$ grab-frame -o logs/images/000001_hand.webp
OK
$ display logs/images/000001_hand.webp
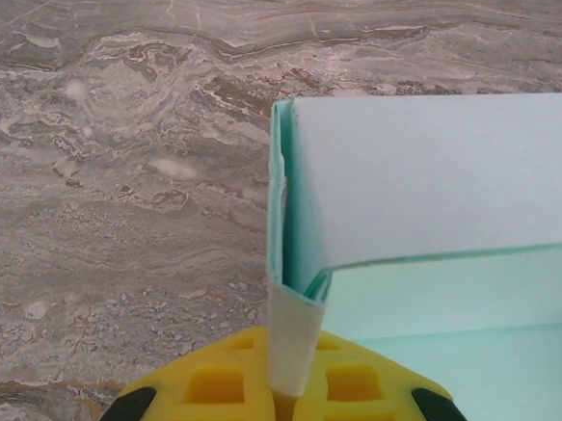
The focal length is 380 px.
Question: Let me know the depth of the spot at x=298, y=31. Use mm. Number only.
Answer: 350

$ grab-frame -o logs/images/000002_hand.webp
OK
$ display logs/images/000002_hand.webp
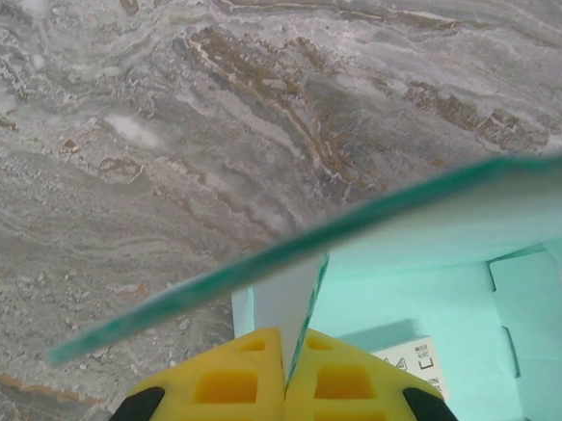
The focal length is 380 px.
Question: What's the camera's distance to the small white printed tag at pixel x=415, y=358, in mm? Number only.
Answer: 183

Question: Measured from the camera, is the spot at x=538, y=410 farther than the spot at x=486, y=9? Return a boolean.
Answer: False

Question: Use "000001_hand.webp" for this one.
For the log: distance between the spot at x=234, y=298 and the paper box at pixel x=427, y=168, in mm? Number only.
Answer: 171

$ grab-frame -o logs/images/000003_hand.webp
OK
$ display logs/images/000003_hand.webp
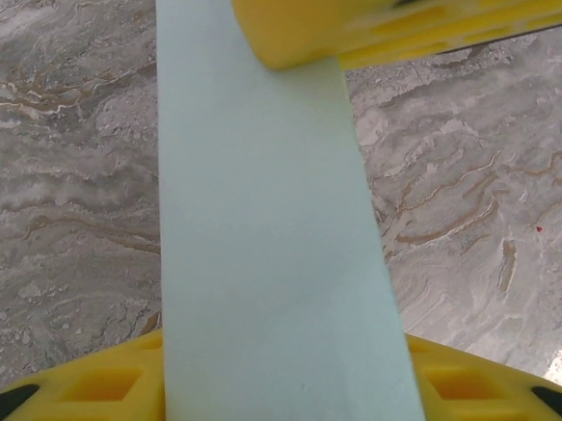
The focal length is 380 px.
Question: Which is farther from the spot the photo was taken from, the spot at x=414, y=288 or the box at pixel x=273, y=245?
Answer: spot at x=414, y=288

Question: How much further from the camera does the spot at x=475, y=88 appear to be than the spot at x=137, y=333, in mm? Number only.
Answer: 36

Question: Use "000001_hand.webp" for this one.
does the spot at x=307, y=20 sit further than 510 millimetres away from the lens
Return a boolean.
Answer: False

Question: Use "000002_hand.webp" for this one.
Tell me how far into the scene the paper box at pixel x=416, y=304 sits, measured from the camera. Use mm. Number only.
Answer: 203

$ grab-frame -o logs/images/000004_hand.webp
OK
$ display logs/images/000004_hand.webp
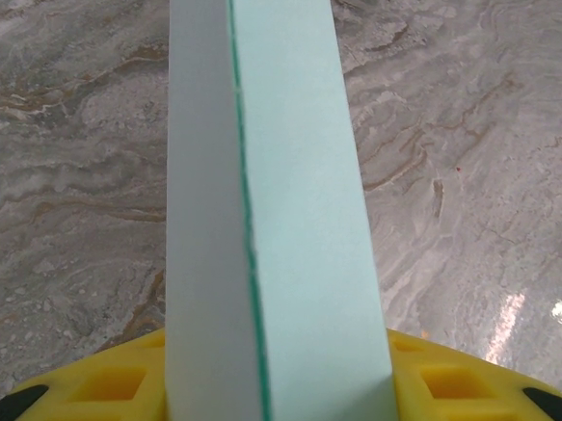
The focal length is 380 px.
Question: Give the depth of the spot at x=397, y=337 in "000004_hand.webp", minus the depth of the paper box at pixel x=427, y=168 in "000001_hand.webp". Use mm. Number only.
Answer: 23

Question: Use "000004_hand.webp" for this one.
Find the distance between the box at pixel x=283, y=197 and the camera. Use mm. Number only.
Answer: 70

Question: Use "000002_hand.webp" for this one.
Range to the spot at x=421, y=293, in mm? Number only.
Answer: 205

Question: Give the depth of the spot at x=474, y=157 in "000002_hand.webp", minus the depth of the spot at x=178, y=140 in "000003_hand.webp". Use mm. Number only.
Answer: 196

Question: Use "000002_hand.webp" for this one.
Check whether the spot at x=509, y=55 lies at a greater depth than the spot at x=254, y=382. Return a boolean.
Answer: True

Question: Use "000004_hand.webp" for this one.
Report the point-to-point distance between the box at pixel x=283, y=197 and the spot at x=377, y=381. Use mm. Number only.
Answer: 36

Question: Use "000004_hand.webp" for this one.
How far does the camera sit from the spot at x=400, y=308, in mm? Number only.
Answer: 198

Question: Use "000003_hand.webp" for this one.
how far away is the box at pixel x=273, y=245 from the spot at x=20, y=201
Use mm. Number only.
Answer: 185

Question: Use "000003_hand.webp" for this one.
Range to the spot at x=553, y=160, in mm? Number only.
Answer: 188

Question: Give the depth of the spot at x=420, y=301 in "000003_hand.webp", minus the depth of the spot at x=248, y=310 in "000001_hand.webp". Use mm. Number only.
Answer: -40

